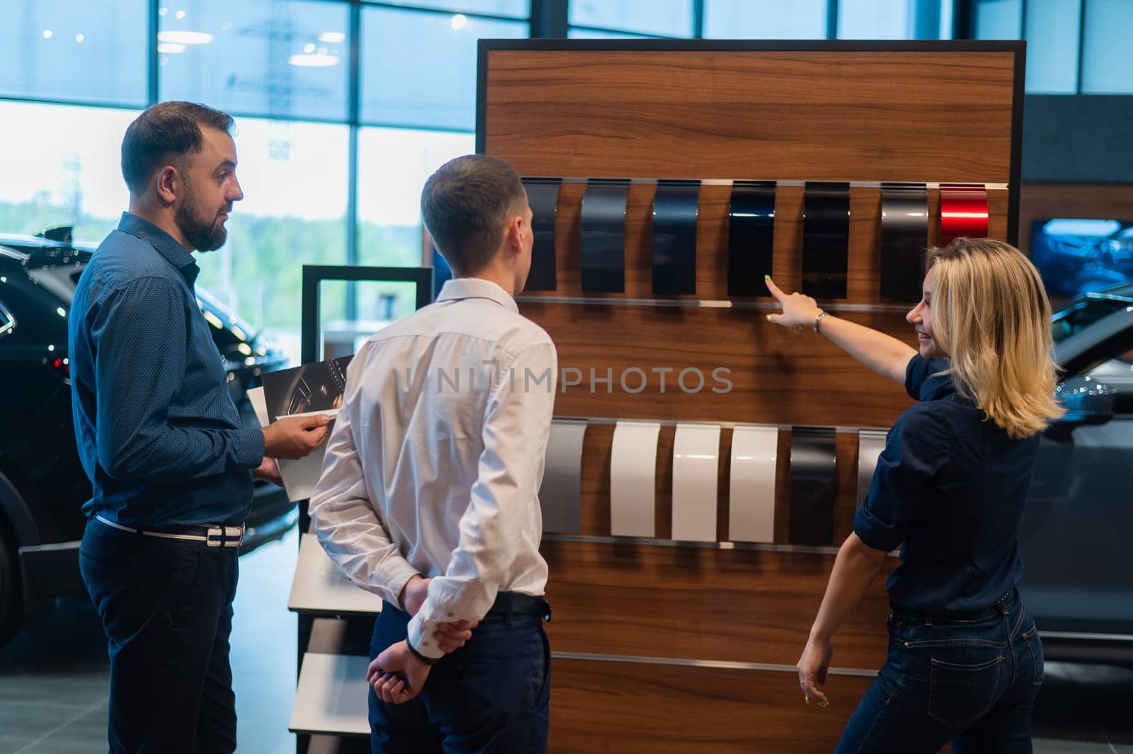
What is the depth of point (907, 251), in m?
2.289
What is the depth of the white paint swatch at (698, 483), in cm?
236.1
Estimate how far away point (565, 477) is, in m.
2.414
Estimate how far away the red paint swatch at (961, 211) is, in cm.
227.9
